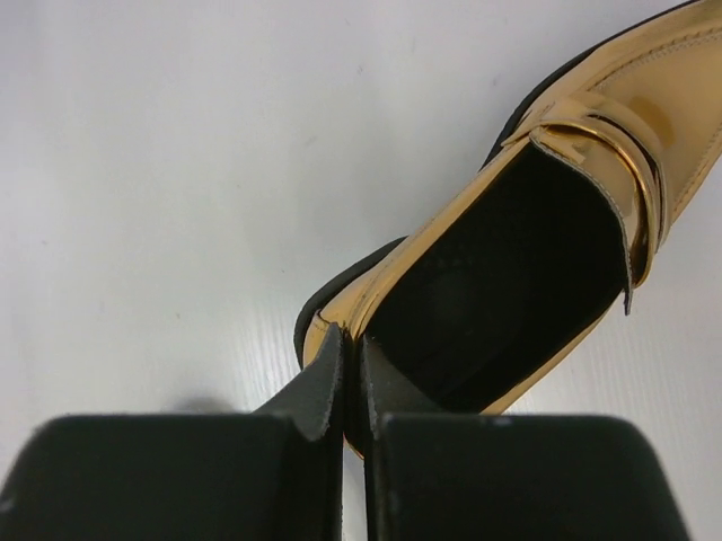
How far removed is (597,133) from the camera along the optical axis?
0.505 ft

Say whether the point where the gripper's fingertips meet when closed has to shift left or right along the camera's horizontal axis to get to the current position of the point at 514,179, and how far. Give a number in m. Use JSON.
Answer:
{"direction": "right", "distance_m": 0.065}

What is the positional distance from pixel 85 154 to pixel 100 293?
112 millimetres

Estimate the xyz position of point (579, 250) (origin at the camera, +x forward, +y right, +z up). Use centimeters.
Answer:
(17.8, 8.9, 0.8)

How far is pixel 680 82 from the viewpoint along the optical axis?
0.177 metres

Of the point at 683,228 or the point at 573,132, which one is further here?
the point at 683,228

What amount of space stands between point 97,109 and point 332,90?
191 mm

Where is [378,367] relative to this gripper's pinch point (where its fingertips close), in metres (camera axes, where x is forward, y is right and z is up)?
(-0.046, 0.006, -0.002)

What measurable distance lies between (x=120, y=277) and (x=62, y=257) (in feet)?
0.177

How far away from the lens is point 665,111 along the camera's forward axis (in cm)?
17.7

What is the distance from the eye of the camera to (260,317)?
0.322 metres

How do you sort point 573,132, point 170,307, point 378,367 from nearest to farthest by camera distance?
point 378,367 → point 573,132 → point 170,307

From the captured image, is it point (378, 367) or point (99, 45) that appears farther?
point (99, 45)

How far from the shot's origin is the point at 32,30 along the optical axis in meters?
0.360

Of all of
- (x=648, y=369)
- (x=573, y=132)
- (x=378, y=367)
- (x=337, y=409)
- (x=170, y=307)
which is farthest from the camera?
(x=170, y=307)

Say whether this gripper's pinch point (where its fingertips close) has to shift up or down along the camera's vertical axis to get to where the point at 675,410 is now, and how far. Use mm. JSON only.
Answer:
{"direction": "down", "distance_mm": 69}

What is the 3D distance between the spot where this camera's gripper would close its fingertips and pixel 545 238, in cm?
9.1

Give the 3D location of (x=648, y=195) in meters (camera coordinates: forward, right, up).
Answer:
(0.156, 0.104, 0.027)

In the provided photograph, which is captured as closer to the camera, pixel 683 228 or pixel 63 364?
pixel 683 228

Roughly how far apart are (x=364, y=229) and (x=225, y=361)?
0.463 feet

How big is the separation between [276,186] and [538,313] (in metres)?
0.211

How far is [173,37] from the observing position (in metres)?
0.342

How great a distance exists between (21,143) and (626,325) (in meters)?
0.478

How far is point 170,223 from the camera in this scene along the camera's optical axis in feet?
1.098

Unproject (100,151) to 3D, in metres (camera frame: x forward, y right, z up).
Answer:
(0.347, -0.205, 0.095)

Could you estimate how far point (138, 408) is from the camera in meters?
0.333

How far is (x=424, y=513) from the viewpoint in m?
0.030
